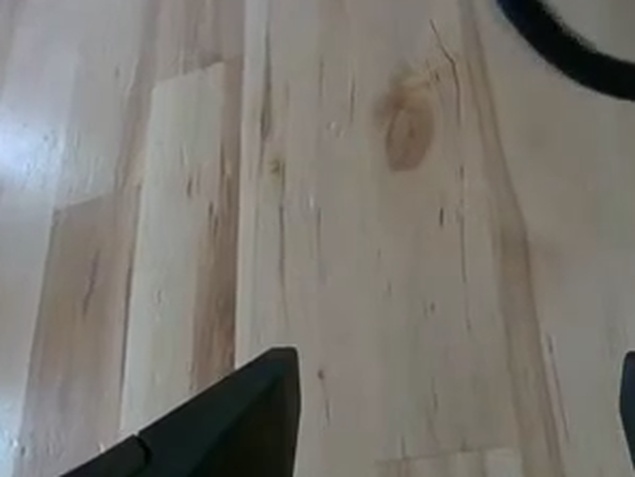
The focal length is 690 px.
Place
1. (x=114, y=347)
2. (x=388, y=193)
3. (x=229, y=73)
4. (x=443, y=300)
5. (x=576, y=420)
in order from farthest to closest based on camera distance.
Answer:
1. (x=229, y=73)
2. (x=114, y=347)
3. (x=388, y=193)
4. (x=443, y=300)
5. (x=576, y=420)

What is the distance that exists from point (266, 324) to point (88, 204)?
4.11 inches

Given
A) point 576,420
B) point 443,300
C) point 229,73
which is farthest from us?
point 229,73

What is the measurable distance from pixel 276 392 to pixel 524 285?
11.9cm

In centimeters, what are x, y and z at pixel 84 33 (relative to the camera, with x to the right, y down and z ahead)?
(-10.7, -9.5, 34.0)

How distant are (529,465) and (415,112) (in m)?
0.123

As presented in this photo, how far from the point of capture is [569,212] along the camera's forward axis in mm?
197

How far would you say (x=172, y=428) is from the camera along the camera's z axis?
8.0cm

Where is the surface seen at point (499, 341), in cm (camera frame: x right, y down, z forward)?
(5.2, 2.9, 19.0)

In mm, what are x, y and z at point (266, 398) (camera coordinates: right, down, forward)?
(-6, 21, 90)

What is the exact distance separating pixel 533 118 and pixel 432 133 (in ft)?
0.109

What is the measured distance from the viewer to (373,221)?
0.226m

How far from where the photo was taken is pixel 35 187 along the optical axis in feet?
1.008

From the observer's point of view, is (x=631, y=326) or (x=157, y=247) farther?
(x=157, y=247)

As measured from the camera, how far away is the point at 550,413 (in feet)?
0.576

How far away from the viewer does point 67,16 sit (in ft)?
1.154

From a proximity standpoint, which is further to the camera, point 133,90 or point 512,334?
point 133,90

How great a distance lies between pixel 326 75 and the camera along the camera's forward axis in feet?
0.861

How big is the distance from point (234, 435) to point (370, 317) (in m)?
0.134

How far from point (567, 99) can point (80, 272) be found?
0.188 metres

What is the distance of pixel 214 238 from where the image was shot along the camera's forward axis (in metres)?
0.252

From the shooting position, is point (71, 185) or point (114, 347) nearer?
point (114, 347)

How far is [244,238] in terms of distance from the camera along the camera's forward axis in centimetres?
24.6
